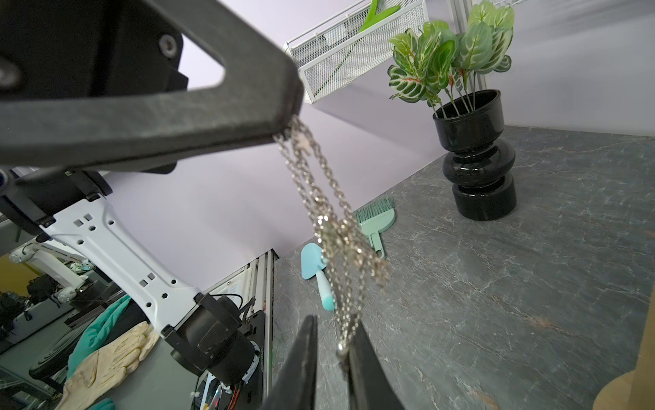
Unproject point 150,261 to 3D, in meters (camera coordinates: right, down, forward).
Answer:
(-0.242, 0.079, 0.310)

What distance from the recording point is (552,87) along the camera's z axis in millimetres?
486

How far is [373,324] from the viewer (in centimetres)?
34.0

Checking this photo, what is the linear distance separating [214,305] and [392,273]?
0.934ft

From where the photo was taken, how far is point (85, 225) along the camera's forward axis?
0.896ft

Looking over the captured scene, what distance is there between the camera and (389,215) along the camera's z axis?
518 millimetres

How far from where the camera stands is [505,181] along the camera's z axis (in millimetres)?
367

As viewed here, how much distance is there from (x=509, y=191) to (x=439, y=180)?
0.184 meters

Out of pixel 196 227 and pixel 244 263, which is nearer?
pixel 196 227

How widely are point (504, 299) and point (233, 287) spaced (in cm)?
57.5

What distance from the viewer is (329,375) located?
312mm

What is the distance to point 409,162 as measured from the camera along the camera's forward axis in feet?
2.156

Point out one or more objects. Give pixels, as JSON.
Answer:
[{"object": "silver necklace", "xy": [333, 230]}]

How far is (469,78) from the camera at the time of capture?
361 mm

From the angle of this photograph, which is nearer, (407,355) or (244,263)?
(407,355)

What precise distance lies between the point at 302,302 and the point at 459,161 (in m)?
0.365

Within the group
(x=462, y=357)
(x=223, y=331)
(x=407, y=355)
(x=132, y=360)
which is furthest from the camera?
(x=132, y=360)

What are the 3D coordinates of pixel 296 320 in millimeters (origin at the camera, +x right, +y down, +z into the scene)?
(-59, 206, 417)
